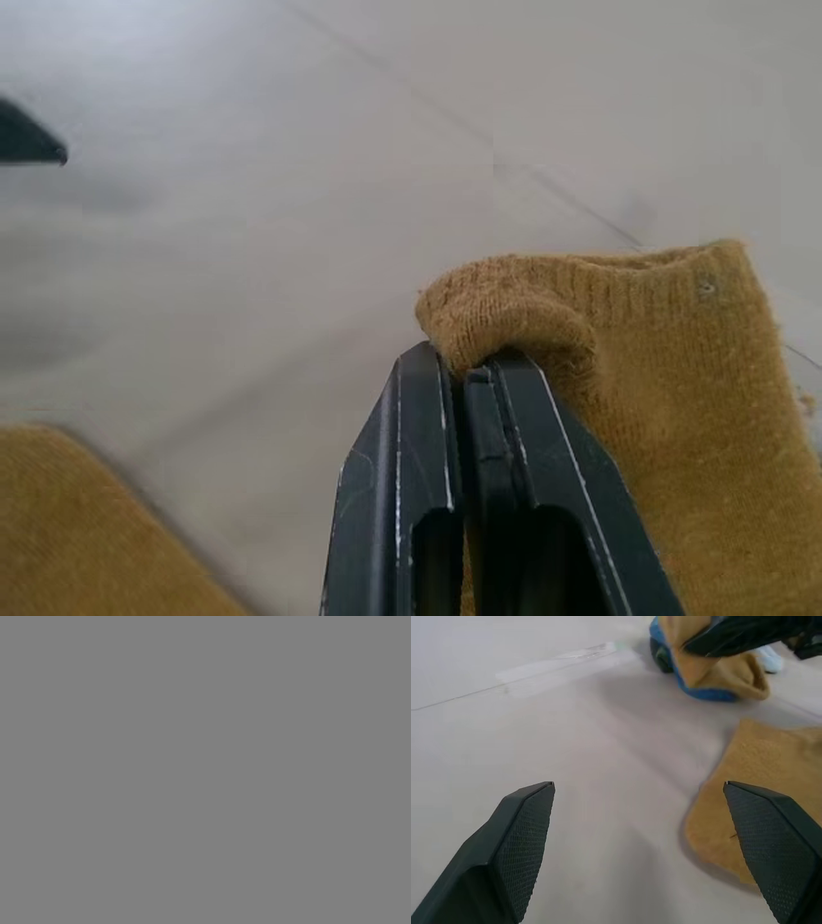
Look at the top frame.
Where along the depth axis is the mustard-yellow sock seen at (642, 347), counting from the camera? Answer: 9.9cm
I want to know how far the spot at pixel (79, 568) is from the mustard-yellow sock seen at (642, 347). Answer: 14.2cm
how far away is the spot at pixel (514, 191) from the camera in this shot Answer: 22.6cm
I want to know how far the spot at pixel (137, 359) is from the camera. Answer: 16.1cm
